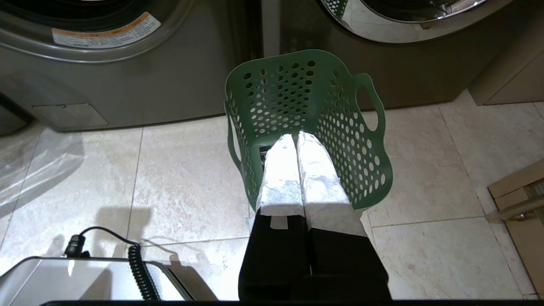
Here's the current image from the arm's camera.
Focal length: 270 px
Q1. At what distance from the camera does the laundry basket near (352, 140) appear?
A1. Around 63.1 cm.

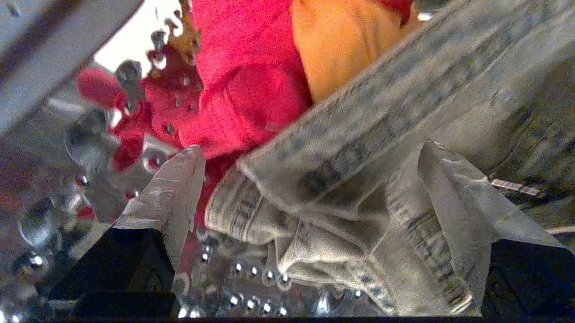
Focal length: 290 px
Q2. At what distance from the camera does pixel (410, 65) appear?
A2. Around 9.9 cm.

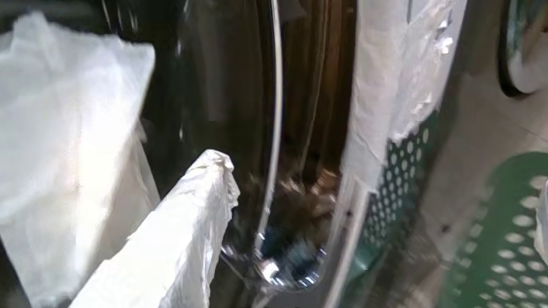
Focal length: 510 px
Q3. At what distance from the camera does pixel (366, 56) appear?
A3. Around 32.7 cm.

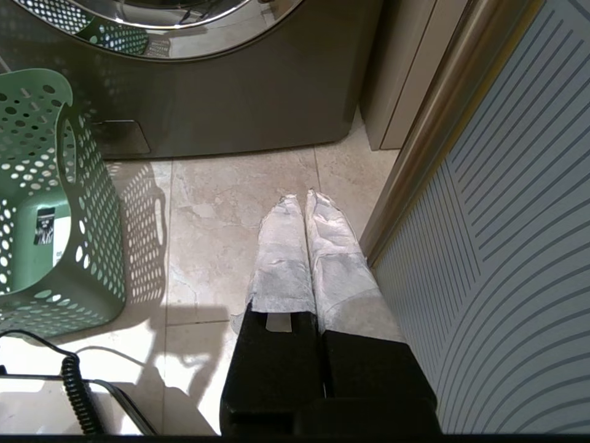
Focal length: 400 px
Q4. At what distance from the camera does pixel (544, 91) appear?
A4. Around 26.2 cm.

